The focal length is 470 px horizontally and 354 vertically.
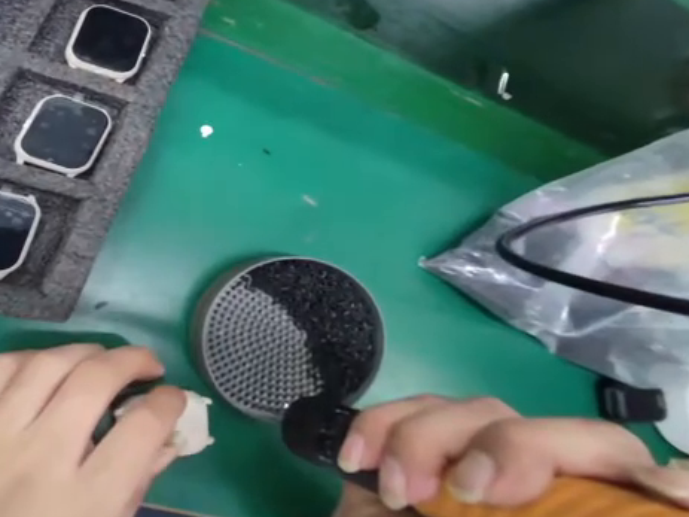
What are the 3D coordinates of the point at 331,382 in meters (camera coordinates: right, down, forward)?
(-0.011, 0.092, 0.309)

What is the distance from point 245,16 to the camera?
29.6 centimetres

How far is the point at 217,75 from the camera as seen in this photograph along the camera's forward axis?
0.28m

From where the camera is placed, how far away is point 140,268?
250 millimetres

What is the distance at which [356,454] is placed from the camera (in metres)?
0.21

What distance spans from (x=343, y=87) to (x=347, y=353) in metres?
0.23

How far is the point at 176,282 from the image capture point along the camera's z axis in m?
0.27

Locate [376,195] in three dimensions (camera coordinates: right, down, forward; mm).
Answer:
(20, -56, 352)

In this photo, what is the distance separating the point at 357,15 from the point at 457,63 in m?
0.10

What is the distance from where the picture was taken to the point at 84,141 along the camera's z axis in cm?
19.0

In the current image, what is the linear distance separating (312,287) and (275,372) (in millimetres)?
66

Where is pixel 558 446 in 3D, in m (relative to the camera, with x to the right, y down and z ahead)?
(0.054, 0.069, 0.189)

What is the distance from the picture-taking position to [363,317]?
0.32 meters

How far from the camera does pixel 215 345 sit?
0.27 m

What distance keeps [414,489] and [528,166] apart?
1.146 ft

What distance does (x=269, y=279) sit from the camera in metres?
0.28
